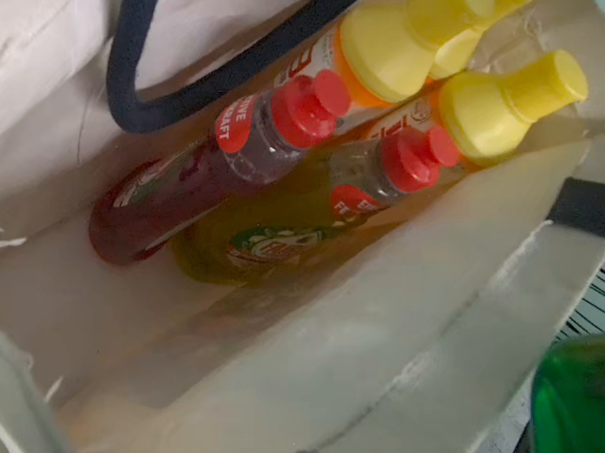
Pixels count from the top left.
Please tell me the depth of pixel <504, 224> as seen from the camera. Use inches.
It's roughly 10.6 in from the lens.

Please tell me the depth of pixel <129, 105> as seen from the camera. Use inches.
It's roughly 8.4 in from the lens.

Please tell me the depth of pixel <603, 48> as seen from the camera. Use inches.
It's roughly 12.2 in from the lens.

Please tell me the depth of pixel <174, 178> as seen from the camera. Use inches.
It's roughly 10.5 in from the lens.

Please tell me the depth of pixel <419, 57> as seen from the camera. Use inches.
It's roughly 10.8 in from the lens.

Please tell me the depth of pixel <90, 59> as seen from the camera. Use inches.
It's roughly 6.8 in from the lens.

